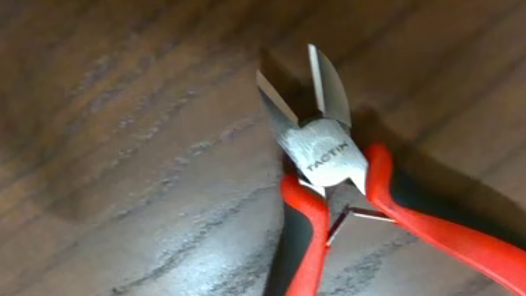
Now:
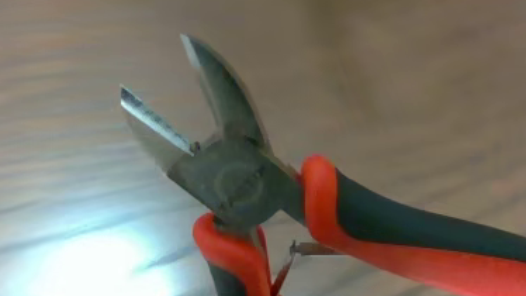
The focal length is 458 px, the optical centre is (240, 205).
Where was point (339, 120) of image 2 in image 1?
[133, 85]
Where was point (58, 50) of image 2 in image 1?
out of view
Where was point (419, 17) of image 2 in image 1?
out of view
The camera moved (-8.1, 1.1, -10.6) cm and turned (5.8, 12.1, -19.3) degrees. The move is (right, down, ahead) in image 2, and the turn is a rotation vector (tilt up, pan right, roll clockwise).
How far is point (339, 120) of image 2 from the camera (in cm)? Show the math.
Match in image 1: (133, 85)
Lens distortion: small
Without the rotation = (133, 85) rotated by (-5.8, -12.1, 19.3) degrees = (72, 81)
Shift in x = 72 - 339 = -267 px
Pixels from centre = 72 - 240 = -168 px
Depth = (focal length * move right - pixels from centre * move ahead) / shift = (458 * (-8.1) - (-168) * (-10.6)) / (-267) = (-3709.8 - 1780.8) / (-267) = -5490.6 / (-267) = 20.6 cm
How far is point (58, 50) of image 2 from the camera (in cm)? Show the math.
Match in image 1: out of view, so can't triangulate
Estimated depth: about 19.2 cm
